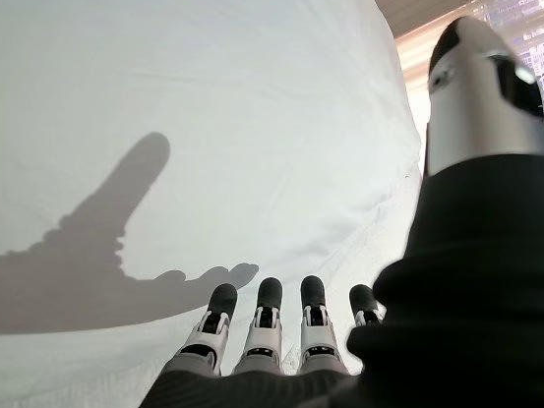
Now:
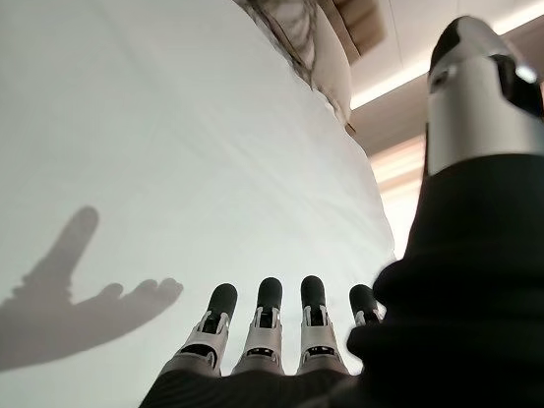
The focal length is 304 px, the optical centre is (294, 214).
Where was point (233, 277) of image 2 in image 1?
[282, 156]
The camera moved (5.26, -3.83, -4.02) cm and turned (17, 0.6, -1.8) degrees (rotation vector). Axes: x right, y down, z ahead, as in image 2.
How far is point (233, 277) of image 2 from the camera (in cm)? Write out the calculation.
In image 1: (282, 156)
Lens distortion: small
Corrected for the turn = (282, 156) rotated by (-17, -0.6, 1.8) degrees = (279, 247)
Shift in x = 279 − 233 = 46 px
Pixels from centre = 279 − 294 = -15 px
Depth = (focal length × move right − pixels from centre × move ahead) ÷ shift = (304 × 5.26 − (-15) × (-4.02)) ÷ 46 = (1599.04 − 60.3) ÷ 46 = 1538.74 ÷ 46 = 33.5 cm
